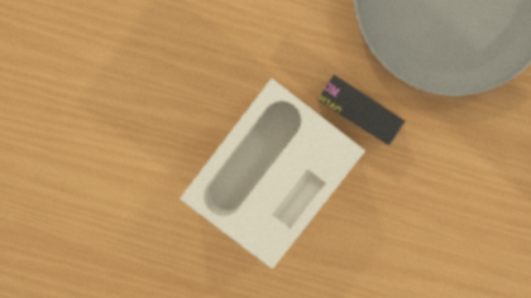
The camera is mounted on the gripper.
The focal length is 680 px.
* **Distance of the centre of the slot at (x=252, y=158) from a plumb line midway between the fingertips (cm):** 2.6
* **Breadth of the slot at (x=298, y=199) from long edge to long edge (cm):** 1.7
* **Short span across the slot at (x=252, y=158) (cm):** 2.8
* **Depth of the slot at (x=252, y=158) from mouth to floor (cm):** 3.1
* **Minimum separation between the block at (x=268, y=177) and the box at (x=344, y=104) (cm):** 0.9
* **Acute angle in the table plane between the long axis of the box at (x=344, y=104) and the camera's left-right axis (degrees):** 33
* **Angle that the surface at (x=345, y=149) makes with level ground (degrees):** 0
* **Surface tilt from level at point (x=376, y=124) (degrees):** 0
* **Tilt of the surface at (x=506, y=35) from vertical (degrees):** 90
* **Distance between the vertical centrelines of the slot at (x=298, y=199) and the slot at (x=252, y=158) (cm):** 4.3
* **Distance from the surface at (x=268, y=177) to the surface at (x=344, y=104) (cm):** 8.3
